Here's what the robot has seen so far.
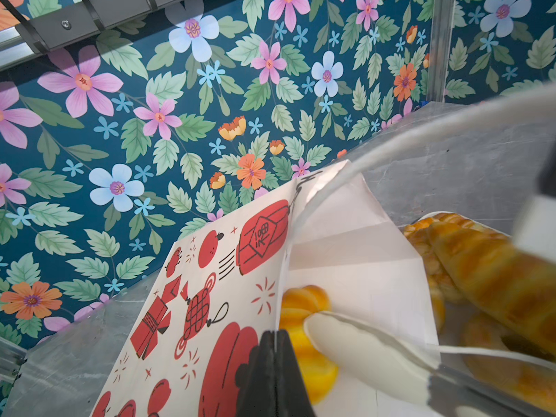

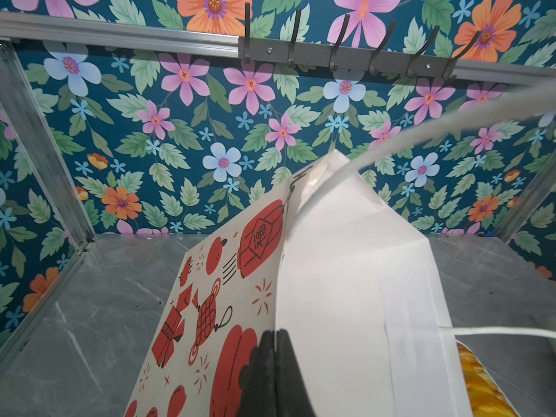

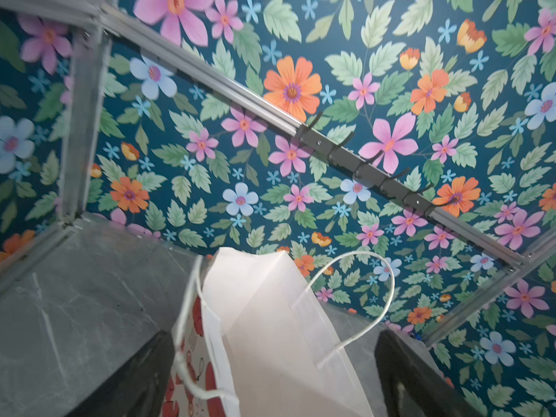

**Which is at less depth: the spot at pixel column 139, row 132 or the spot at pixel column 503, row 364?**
The spot at pixel column 139, row 132.

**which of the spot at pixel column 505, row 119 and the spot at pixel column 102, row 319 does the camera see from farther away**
The spot at pixel column 505, row 119 is the more distant one.

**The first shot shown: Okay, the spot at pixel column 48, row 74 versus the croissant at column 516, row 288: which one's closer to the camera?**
The closer one is the croissant at column 516, row 288.

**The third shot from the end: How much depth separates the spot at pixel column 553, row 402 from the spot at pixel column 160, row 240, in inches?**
Something like 13.1 in.

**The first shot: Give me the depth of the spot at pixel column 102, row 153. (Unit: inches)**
Its depth is about 16.2 in.

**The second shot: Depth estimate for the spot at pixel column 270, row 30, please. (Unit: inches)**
16.3 in.

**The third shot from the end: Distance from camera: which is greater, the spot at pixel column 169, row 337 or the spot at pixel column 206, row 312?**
The spot at pixel column 169, row 337 sits farther back.

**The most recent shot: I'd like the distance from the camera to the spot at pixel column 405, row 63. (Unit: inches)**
About 18.5 in from the camera.

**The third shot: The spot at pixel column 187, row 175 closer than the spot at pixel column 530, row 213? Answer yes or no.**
yes

